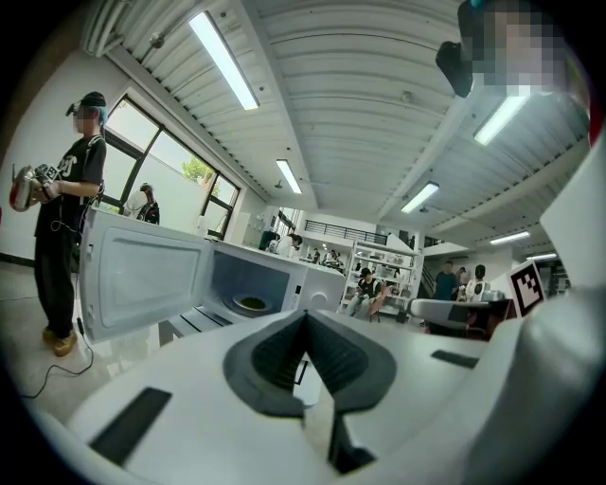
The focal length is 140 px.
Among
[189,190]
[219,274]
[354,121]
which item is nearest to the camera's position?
[219,274]

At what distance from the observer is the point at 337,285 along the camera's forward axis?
0.300m

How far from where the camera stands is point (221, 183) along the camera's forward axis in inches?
105.18

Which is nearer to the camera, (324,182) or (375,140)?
(375,140)

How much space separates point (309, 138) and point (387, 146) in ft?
3.451

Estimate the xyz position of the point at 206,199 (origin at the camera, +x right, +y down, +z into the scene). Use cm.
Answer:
(-194.3, -79.0, 243.4)

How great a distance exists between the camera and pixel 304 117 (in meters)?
1.388

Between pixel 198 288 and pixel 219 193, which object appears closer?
pixel 198 288

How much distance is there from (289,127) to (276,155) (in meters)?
0.886

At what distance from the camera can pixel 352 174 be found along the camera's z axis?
2.290 m

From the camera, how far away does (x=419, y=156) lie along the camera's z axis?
4.717 ft

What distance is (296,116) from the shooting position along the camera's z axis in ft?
4.560

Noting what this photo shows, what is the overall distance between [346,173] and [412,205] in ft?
4.291

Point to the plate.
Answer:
(251, 303)

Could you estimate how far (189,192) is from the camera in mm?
2064

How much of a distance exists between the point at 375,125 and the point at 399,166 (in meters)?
0.811

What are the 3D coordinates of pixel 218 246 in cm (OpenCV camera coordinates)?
(-26.5, 2.3, 39.5)

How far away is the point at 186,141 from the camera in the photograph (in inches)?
63.93
